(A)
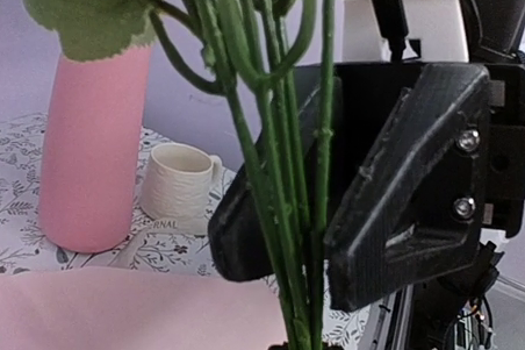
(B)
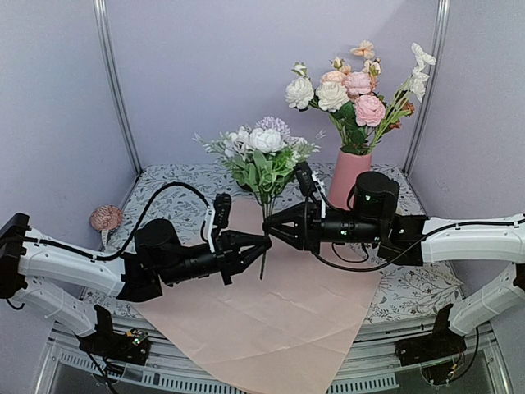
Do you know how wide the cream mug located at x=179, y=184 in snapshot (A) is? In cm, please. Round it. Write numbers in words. nine centimetres
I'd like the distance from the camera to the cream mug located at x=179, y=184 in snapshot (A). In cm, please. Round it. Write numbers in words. fifty centimetres
